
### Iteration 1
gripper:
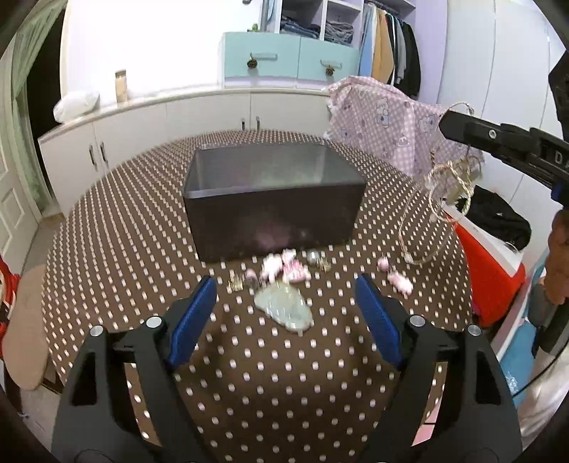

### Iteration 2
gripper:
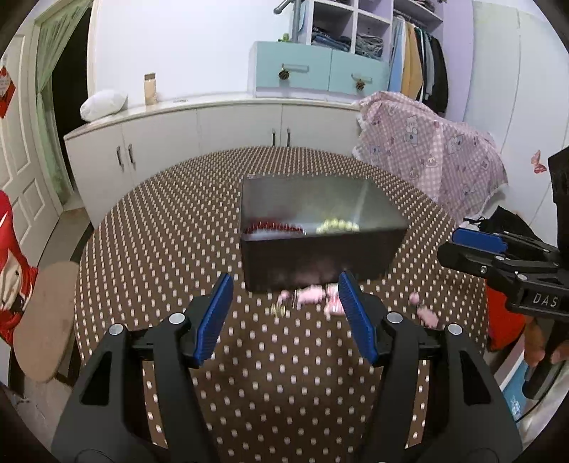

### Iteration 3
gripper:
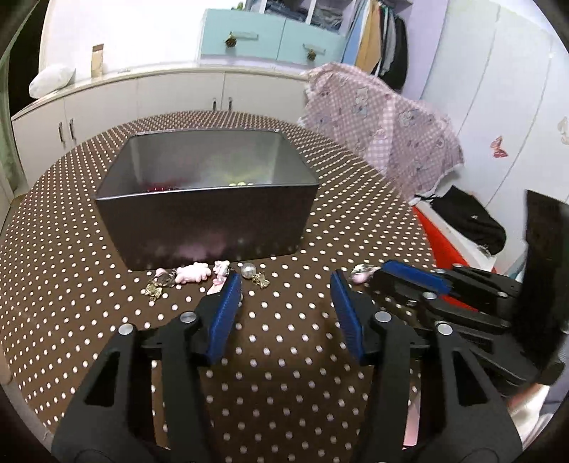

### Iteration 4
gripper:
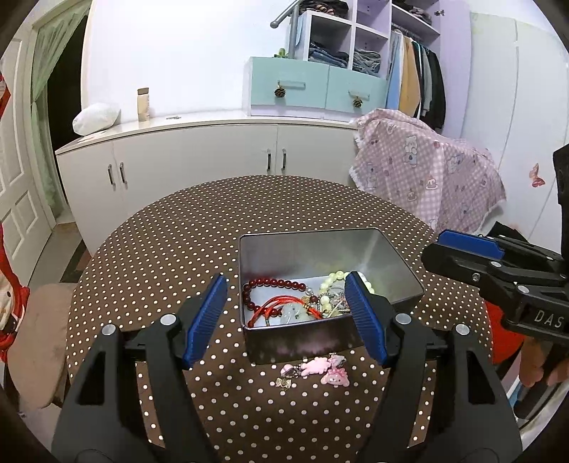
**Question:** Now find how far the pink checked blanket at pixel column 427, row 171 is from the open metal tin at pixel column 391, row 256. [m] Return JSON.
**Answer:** {"result_m": 0.695}

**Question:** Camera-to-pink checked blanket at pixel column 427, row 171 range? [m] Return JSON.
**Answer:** {"result_m": 0.689}

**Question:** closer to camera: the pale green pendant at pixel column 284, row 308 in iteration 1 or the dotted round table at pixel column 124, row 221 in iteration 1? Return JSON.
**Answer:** {"result": "pale green pendant"}

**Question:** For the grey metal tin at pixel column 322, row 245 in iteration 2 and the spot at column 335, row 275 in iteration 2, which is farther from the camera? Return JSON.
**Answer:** {"result": "spot at column 335, row 275 in iteration 2"}

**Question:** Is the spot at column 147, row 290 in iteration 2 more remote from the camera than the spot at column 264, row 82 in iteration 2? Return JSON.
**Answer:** {"result": false}

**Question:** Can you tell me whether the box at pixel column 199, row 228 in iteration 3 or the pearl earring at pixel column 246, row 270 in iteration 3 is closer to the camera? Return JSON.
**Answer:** {"result": "box"}

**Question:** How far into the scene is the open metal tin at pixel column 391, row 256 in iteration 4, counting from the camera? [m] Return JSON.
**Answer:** {"result_m": 0.189}

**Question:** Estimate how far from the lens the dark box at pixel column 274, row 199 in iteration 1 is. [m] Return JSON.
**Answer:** {"result_m": 0.151}

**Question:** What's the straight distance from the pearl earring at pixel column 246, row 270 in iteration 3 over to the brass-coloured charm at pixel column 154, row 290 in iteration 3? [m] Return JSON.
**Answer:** {"result_m": 0.068}

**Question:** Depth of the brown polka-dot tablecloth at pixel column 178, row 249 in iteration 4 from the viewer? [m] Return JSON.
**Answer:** {"result_m": 0.256}

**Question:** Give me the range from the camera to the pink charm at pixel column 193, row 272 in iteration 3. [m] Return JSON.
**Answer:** {"result_m": 0.137}

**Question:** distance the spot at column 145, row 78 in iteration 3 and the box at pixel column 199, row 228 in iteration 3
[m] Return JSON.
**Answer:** {"result_m": 0.891}

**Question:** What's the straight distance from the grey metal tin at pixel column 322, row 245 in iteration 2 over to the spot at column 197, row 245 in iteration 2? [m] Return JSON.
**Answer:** {"result_m": 0.140}

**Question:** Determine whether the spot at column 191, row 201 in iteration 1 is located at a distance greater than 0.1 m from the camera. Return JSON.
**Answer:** {"result": true}

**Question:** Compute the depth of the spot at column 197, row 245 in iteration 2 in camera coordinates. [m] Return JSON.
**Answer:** {"result_m": 0.226}

